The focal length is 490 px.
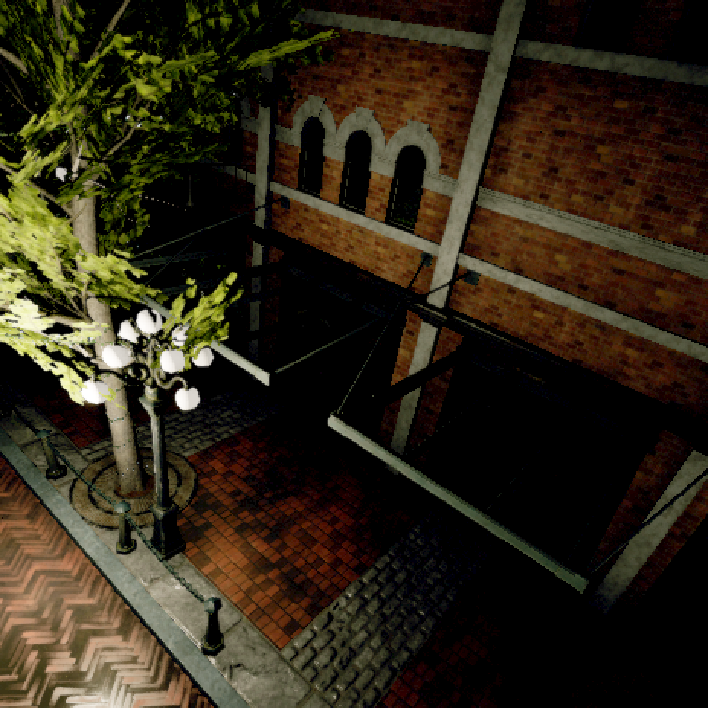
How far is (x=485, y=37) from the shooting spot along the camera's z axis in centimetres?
612

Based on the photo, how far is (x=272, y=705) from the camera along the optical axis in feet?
17.2

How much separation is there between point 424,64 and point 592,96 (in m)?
2.28

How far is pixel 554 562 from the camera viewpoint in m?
4.07

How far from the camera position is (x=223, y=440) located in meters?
9.17

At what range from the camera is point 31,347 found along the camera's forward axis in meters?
4.65

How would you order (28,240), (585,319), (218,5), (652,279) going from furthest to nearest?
(585,319) > (652,279) > (28,240) > (218,5)

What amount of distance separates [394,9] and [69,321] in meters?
5.81

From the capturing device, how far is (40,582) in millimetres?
6346

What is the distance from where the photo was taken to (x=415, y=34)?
6680 millimetres

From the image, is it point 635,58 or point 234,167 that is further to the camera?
point 234,167

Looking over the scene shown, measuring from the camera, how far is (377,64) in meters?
7.24

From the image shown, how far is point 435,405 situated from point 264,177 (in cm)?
504

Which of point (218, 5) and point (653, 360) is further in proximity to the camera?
point (653, 360)

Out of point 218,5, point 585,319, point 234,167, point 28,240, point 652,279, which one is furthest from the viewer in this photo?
point 234,167

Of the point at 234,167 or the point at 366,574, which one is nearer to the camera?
the point at 366,574

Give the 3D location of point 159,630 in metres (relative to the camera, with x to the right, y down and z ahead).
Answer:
(-2.39, 3.43, 5.83)

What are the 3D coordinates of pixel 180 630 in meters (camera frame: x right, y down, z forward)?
(-2.14, 3.46, 5.86)

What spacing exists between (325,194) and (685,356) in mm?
5863

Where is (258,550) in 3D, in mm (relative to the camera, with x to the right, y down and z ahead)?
(-1412, 2951, 7110)

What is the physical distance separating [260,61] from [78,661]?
7.00 metres

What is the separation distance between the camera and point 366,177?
807 cm

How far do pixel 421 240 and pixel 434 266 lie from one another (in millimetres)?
422
